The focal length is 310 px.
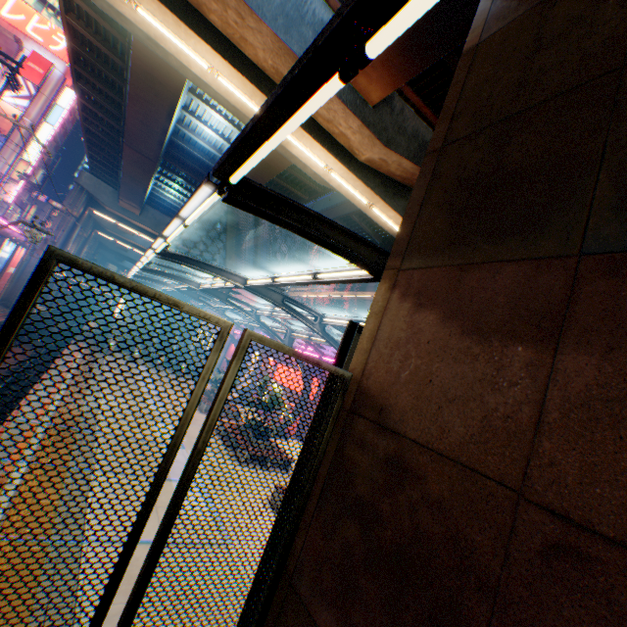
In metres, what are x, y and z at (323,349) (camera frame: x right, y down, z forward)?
(0.80, 2.76, 24.23)

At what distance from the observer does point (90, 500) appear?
24.8 ft

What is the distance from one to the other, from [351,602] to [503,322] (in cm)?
224

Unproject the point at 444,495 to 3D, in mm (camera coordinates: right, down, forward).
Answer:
(845, 1174, 2025)

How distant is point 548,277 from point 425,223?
1374 mm

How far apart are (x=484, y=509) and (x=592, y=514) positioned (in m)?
0.51

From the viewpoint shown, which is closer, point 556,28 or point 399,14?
point 399,14

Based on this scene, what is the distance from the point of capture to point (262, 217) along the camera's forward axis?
424 centimetres

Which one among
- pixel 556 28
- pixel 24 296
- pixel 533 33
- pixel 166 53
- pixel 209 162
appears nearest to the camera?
pixel 24 296

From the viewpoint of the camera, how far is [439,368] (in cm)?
242

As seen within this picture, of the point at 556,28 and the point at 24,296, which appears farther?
the point at 556,28

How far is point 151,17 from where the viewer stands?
8.95 meters

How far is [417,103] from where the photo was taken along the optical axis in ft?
37.9

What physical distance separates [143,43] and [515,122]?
13.4 meters

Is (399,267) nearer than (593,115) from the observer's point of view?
No

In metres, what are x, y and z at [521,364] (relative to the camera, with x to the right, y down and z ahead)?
(1.32, 0.32, 1.98)

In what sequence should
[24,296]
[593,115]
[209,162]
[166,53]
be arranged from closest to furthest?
[24,296]
[593,115]
[166,53]
[209,162]

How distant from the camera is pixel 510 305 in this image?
2.19m

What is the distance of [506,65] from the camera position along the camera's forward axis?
321 centimetres

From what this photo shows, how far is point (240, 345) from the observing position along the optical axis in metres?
2.40

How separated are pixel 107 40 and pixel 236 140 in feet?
60.8

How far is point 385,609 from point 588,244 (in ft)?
8.73

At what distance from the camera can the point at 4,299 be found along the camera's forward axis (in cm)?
3197
